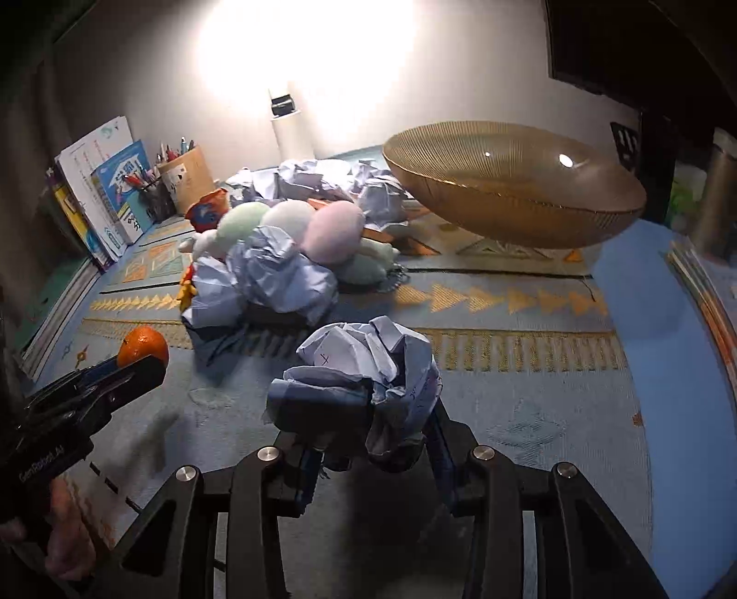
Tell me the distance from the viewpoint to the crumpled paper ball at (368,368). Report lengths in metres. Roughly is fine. 0.08 m
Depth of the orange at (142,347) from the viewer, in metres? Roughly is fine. 0.12 m
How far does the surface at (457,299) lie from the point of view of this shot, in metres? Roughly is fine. 0.19 m
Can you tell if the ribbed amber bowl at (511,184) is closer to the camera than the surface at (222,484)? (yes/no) no
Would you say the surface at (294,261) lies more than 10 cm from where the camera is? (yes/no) yes
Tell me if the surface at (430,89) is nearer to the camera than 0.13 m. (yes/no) no
